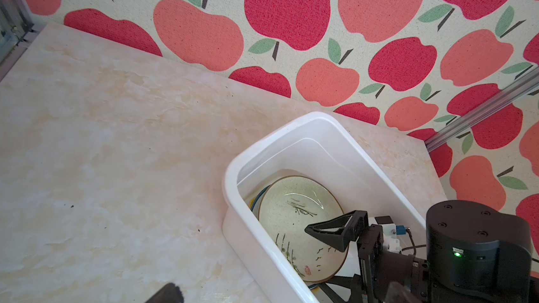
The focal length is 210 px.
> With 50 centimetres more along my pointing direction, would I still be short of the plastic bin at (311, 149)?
no
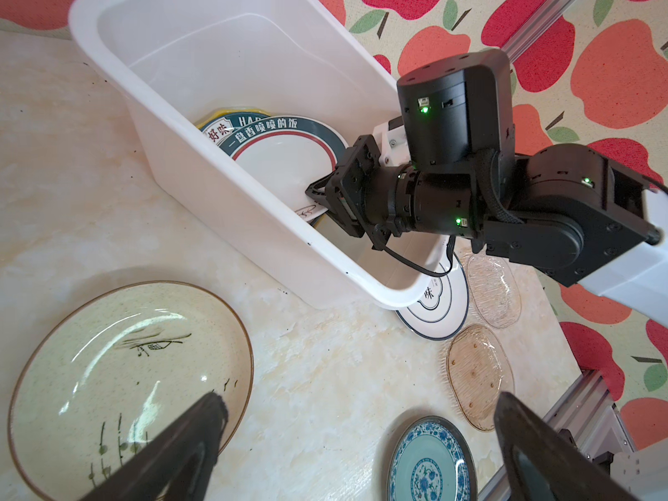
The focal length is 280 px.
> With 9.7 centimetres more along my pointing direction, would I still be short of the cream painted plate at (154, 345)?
yes
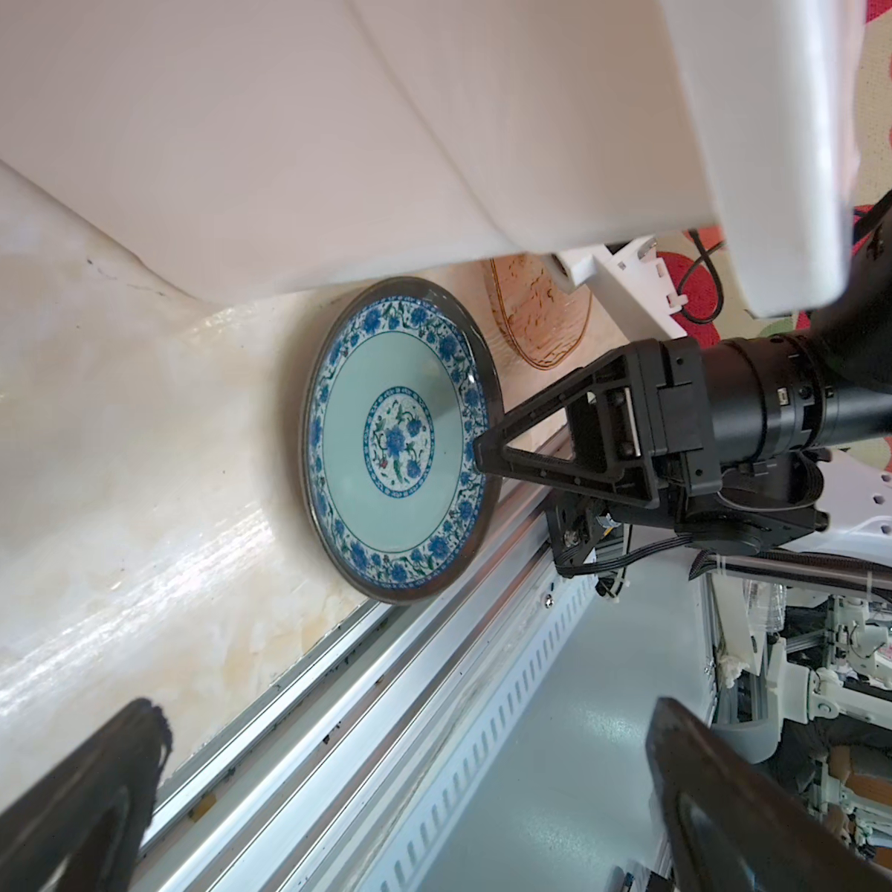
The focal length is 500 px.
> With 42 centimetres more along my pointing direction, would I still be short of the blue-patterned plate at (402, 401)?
no
